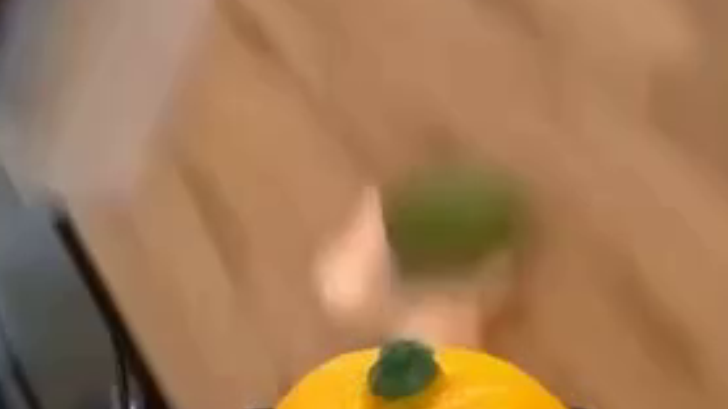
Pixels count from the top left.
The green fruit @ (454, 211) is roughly 5.7 cm across.
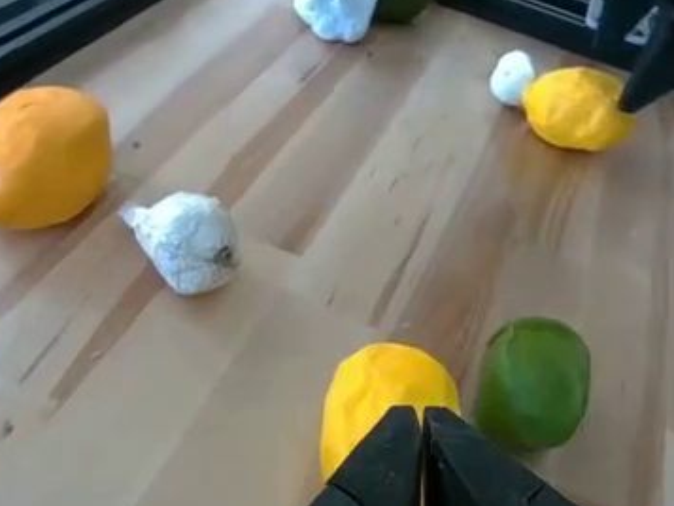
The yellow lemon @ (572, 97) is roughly 5.4 cm across.
